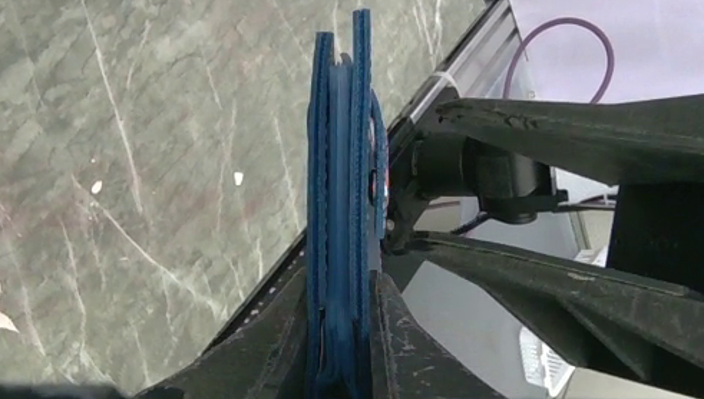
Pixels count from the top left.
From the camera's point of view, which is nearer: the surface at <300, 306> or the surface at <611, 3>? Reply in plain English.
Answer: Looks like the surface at <300, 306>.
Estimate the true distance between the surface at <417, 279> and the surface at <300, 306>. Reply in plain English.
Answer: Estimated: 20.5 inches.
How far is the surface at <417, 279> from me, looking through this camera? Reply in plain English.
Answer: Maybe 24.6 inches.
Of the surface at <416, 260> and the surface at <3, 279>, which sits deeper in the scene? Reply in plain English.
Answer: The surface at <416, 260>, I'd say.
